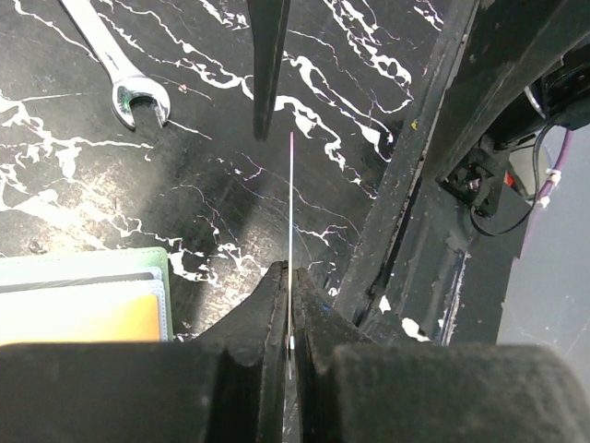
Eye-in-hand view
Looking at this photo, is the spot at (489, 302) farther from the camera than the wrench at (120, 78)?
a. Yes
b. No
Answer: a
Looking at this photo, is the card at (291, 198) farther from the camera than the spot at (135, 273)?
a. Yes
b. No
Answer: a
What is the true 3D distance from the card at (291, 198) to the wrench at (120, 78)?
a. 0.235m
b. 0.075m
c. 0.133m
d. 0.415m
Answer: c
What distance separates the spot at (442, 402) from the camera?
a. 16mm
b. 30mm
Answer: b
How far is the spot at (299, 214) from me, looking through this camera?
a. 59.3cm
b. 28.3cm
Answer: b
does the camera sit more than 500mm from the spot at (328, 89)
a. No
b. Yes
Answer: a
